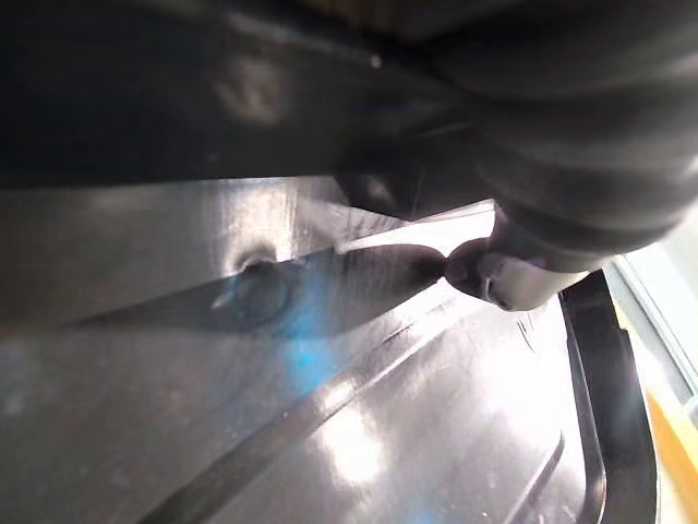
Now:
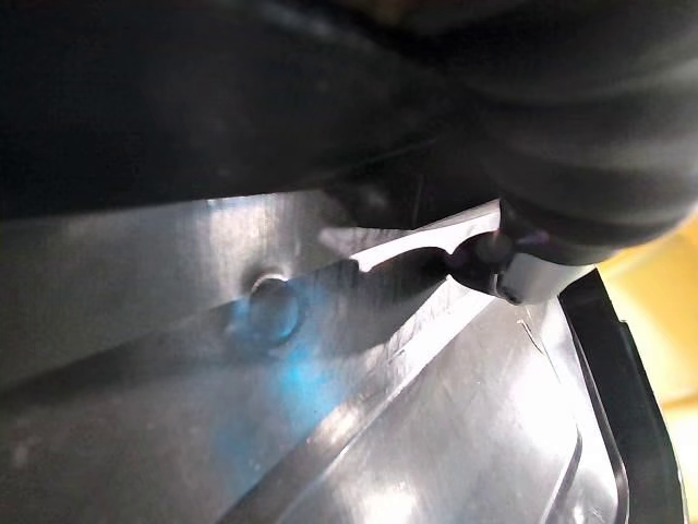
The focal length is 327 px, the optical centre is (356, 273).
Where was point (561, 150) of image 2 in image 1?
on the gripper
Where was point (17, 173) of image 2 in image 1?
on the gripper
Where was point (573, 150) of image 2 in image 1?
on the gripper
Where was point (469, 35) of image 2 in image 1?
on the gripper
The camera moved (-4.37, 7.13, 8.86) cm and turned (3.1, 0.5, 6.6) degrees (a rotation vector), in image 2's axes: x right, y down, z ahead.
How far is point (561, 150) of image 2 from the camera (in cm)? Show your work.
Same point in image 1: it moves with the camera, so can't triangulate
Estimated depth ~ 4.4 cm
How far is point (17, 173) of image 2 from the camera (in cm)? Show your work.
Same point in image 1: it moves with the camera, so can't triangulate
Estimated depth ~ 4.4 cm
